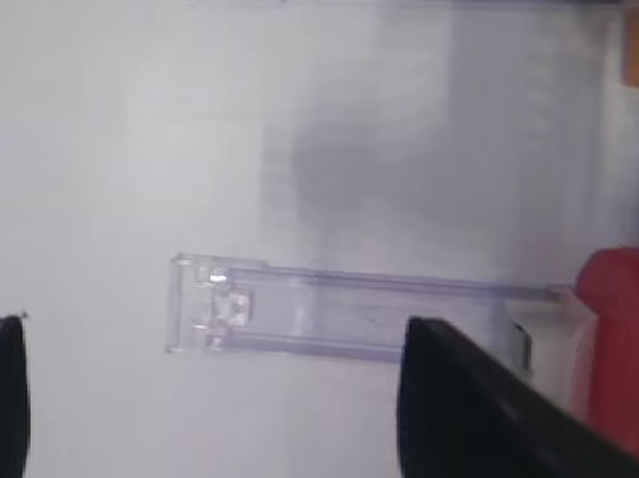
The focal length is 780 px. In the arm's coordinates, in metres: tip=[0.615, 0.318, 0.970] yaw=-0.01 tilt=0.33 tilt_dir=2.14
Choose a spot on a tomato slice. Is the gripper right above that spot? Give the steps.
Tomato slice: pixel (631, 355)
Going straight down, the gripper lands at: (294, 194)
Offset right in the image ≈ 0.100 m
Offset up in the image ≈ -0.037 m
Image right, in the arm's axes = (cos(yaw), sin(yaw)) = (cos(-0.01), sin(-0.01)) = (1.000, -0.010)
Image up, in the arm's axes = (-sin(yaw), cos(yaw)) = (0.010, 1.000)
Move = offset right × image right + offset up × image up = 0.100 × (1.000, -0.010) + (-0.037) × (0.010, 1.000) = (0.100, -0.038) m
New position = tip + move = (0.615, 0.318) + (0.100, -0.038) = (0.715, 0.280) m
Distance to move = √(0.100² + (-0.038)²) = 0.107 m
Lined up (within 0.02 m)? 0.107 ≥ 0.02, so no
